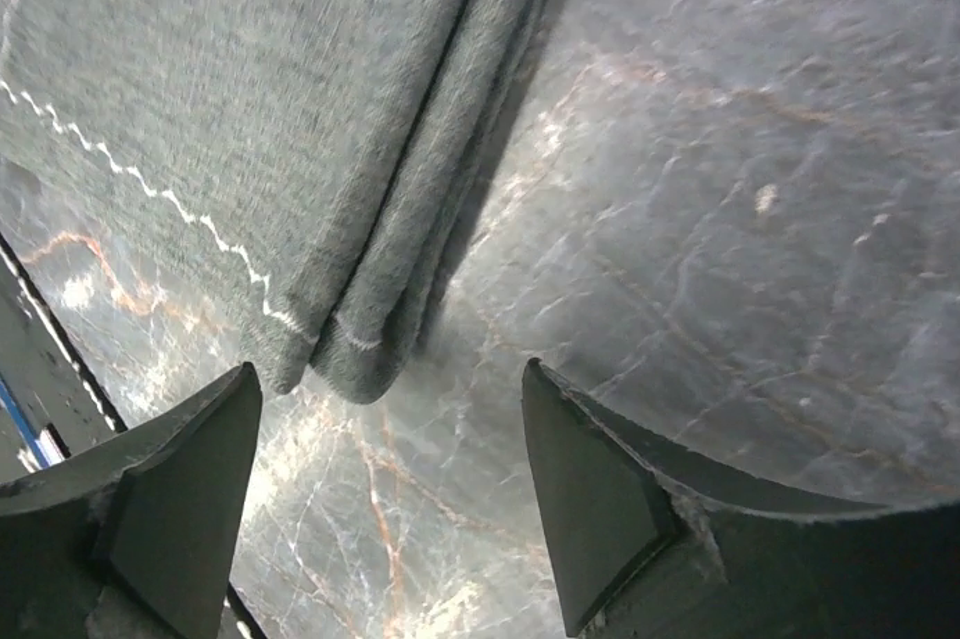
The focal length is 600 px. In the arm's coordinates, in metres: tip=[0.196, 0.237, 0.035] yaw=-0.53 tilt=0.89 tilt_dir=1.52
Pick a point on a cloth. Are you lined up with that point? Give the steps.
Cloth: at (258, 110)
Spot straight below the gripper: (442, 356)
Gap right in the image ~ -0.069 m
Gap up in the image ~ 0.077 m
Image right, in the arm's axes = (cos(yaw), sin(yaw)) = (cos(-0.53), sin(-0.53)) = (0.863, -0.506)
Image up, in the arm's axes = (-sin(yaw), cos(yaw)) = (0.506, 0.863)
Move = gap right * image right + gap up * image up = -0.069 * (0.863, -0.506) + 0.077 * (0.506, 0.863) = (-0.021, 0.101) m
New position = tip + move = (0.196, 0.237) + (-0.021, 0.101) = (0.175, 0.338) m
Length of the move = sqrt((-0.021)**2 + 0.101**2) = 0.103 m
Lined up (within 0.02 m)? 0.103 >= 0.02, so no
